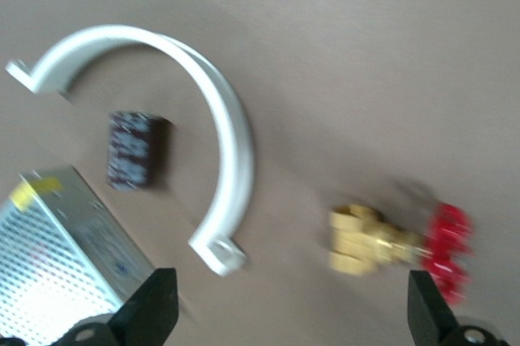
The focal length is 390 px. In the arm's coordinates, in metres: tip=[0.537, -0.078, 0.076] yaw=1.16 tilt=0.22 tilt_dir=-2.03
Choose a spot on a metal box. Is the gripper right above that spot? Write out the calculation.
Metal box: at (52, 251)
Where the gripper would land: (328, 233)
Offset right in the picture ≈ -0.175 m
Offset up in the picture ≈ -0.011 m
Picture right, in the arm's axes = (cos(yaw), sin(yaw)) = (cos(1.16), sin(1.16)) = (0.399, 0.917)
Picture up, in the arm's axes = (-sin(yaw), cos(yaw)) = (-0.917, 0.399)
Move = offset right × picture right + offset up × picture up = -0.175 × (0.399, 0.917) + (-0.011) × (-0.917, 0.399) = (-0.060, -0.165) m
Target = tip + move = (0.537, -0.078) + (-0.060, -0.165) = (0.477, -0.243) m
Length of the move = √((-0.060)² + (-0.165)²) = 0.176 m
Lined up (within 0.02 m)? 0.176 ≥ 0.02, so no
